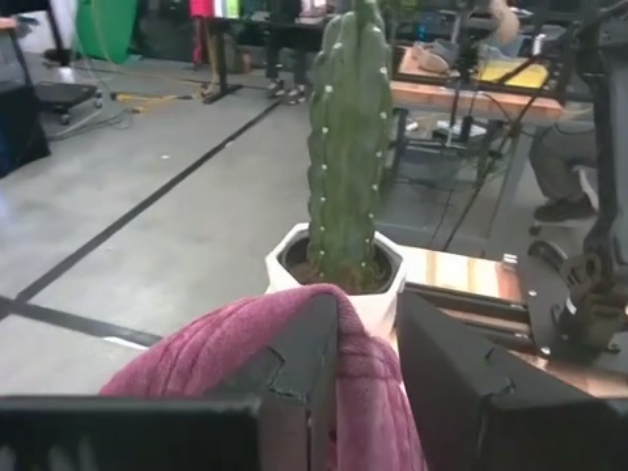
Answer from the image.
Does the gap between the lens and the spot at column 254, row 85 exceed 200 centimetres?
Yes.

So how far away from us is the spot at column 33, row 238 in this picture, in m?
2.192 metres.

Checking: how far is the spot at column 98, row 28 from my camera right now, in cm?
433.9 centimetres.

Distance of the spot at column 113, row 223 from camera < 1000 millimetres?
No.

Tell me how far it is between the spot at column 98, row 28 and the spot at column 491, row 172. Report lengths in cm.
408.4 centimetres.

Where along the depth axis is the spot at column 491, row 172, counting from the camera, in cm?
255.4 centimetres.

